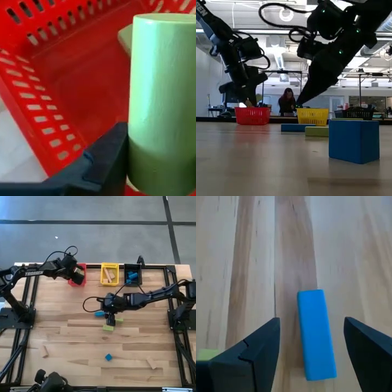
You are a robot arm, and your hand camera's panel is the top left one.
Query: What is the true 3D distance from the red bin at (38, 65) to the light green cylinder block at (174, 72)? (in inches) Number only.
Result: 4.8
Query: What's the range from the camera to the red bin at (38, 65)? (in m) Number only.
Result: 0.176
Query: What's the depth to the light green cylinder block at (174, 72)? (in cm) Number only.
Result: 7.1
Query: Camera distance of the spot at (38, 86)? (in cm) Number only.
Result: 16.4
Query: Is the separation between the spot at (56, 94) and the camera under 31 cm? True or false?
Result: true
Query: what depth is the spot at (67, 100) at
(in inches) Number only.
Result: 6.8
